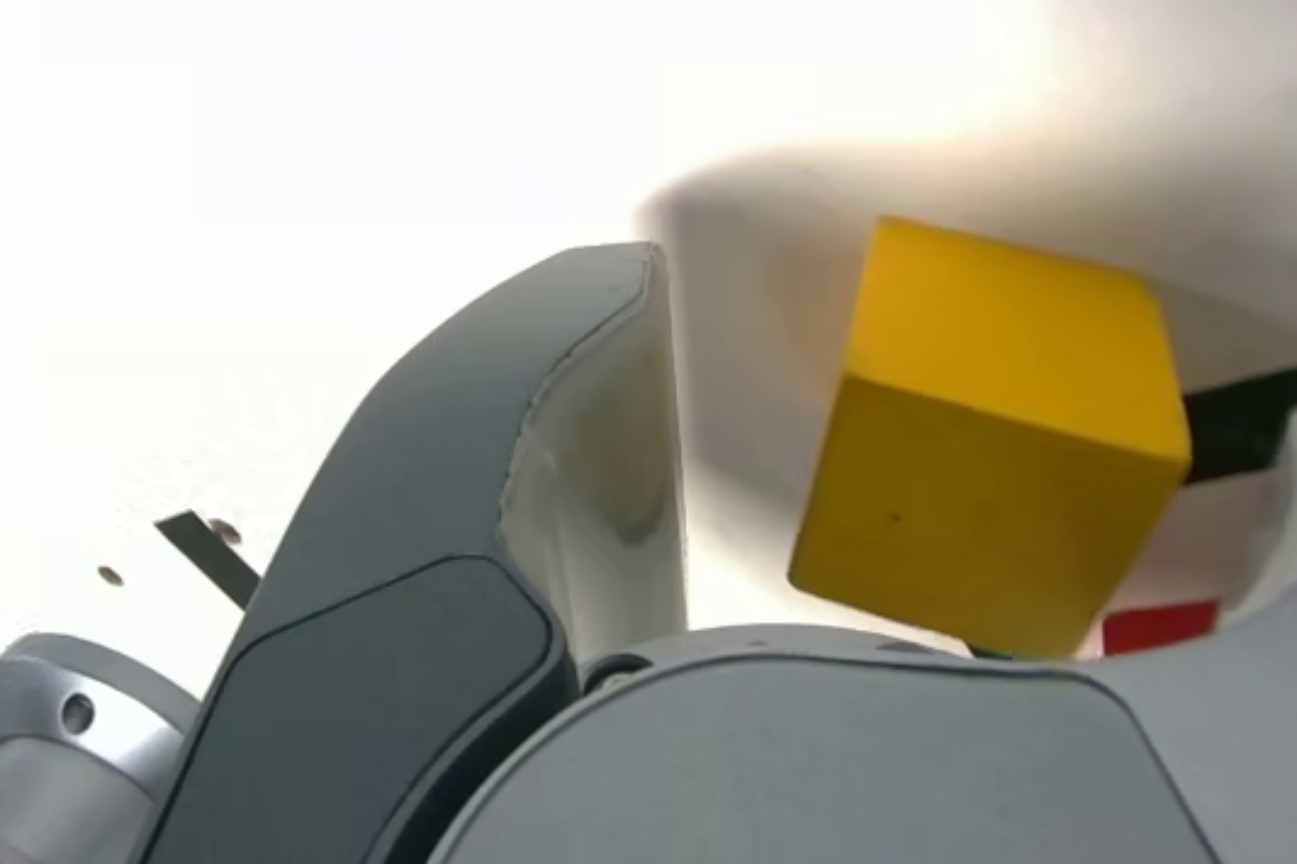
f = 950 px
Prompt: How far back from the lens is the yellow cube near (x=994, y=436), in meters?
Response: about 0.111 m

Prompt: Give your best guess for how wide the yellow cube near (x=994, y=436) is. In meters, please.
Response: about 0.040 m

